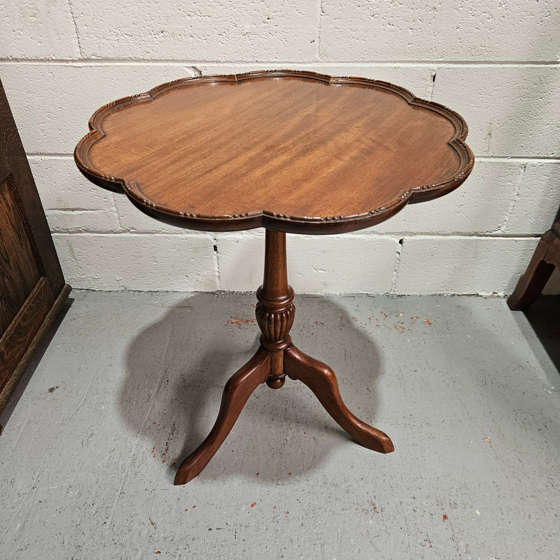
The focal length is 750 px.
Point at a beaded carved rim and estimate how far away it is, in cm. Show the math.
Position in the image: (267, 216)
Endpoints: (76, 162), (471, 165)
Span in the image = √((471 - 76)² + (165 - 162)²) = 395 px
Real span ≈ 60.8 cm
Distance = focal length · real span / span in the image = 750 · 60.8 / 395 = 115.4 cm
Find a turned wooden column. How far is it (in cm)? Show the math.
Position in the image: (275, 305)
Endpoints: (274, 231), (276, 387)
Span in the image = √((276 - 274)² + (387 - 231)²) = 156 px
Real span ≈ 29.1 cm
Distance = focal length · real span / span in the image = 750 · 29.1 / 156 = 139.9 cm
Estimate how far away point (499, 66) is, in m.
1.627
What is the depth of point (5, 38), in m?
1.601
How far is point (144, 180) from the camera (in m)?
1.161
